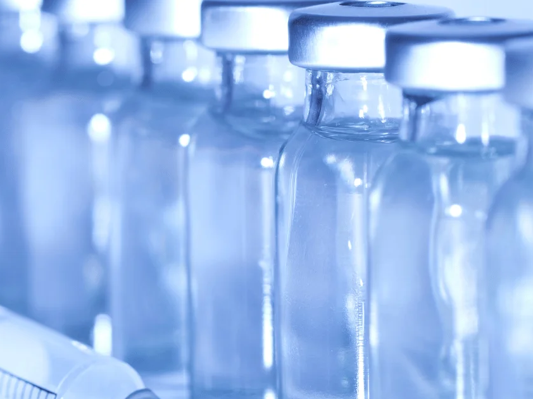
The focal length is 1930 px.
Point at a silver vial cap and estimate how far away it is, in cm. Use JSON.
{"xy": [350, 33], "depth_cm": 22.6}
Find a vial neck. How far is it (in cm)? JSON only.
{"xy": [458, 122], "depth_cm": 22.1}
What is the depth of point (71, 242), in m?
0.30
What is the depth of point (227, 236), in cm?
25.7
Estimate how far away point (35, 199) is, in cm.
31.0
